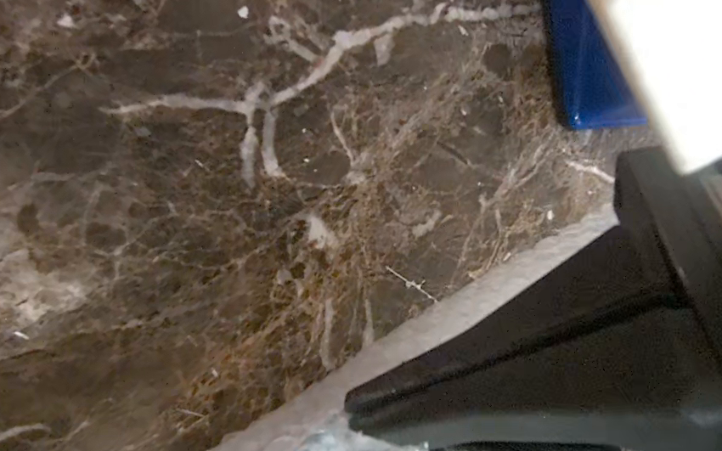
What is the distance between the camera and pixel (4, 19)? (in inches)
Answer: The camera is separated from pixel (4, 19) by 6.9 in.
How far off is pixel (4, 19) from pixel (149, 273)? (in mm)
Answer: The distance separating pixel (149, 273) and pixel (4, 19) is roughly 80 mm.
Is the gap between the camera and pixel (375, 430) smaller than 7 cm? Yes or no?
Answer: No.
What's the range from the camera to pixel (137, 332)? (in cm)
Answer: The camera is separated from pixel (137, 332) by 18.4 cm.
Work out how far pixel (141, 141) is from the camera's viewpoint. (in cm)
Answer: Along the camera's viewing axis, pixel (141, 141) is 18.9 cm out.
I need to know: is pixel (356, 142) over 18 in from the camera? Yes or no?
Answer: No.
